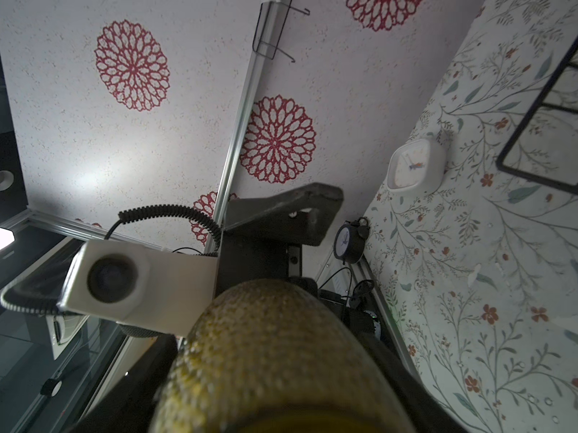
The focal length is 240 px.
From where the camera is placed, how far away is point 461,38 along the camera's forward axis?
524 millimetres

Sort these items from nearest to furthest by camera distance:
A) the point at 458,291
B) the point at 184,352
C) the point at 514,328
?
the point at 184,352
the point at 514,328
the point at 458,291

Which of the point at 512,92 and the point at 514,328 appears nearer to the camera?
the point at 514,328

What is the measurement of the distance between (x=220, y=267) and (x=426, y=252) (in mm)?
391

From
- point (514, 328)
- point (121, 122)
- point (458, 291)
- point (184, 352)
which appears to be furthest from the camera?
point (121, 122)

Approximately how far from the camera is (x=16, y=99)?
542mm

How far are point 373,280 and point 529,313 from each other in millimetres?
265

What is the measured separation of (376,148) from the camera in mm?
633

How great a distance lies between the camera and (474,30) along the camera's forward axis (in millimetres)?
456

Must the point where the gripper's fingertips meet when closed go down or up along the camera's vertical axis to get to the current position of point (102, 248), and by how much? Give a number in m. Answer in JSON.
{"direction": "up", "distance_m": 0.036}

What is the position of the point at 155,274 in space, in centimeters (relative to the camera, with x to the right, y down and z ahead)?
(-7.0, 2.8, 12.0)

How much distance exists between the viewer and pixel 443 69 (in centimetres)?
55.2

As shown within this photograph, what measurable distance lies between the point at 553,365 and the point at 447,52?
0.544m

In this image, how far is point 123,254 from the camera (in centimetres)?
10.6

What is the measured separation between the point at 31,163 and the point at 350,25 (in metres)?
0.888

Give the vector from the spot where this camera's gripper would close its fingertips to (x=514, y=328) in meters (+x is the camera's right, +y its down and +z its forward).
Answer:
(0.243, 0.061, 0.184)

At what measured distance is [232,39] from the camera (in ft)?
1.676

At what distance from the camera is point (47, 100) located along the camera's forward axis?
0.546m

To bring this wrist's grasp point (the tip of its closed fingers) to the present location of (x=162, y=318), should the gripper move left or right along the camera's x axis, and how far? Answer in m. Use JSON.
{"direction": "left", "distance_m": 0.058}

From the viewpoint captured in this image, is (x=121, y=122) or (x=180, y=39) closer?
(x=180, y=39)

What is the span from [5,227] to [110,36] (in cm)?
55.8

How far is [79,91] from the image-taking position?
54.0cm

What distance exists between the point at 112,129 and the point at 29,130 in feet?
0.747

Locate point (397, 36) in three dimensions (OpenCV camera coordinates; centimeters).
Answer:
(22.2, -35.0, 51.9)

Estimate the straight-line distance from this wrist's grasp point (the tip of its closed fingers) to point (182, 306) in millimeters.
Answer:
61

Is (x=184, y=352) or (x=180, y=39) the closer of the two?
(x=184, y=352)

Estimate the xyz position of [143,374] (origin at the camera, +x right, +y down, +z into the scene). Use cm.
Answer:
(-4.4, 4.5, 7.1)
